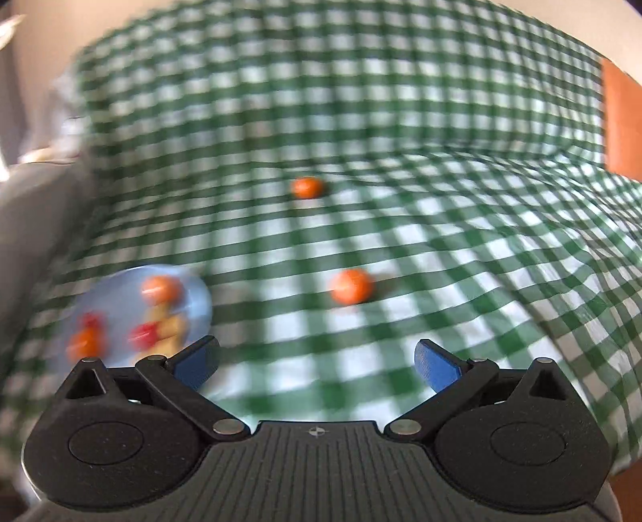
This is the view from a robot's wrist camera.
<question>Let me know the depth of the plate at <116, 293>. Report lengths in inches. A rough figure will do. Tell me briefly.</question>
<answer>I'd say 13 in.</answer>
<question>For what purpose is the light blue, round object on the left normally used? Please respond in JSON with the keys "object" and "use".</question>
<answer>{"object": "plate", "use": "holding or serving food"}</answer>
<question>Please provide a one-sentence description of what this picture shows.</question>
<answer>A black gripper with blue-tipped fingers faces a surface draped in green and white checked fabric, on which rest small orange, round items and a light blue plate holding red, orange and yellowish items.</answer>
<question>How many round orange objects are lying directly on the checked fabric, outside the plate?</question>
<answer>There are two round orange objects lying directly on the checked fabric.</answer>
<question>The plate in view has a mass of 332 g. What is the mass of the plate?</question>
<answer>332 g</answer>
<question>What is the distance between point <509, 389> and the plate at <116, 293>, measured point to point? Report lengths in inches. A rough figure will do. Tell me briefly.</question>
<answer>They're about 16 in apart.</answer>
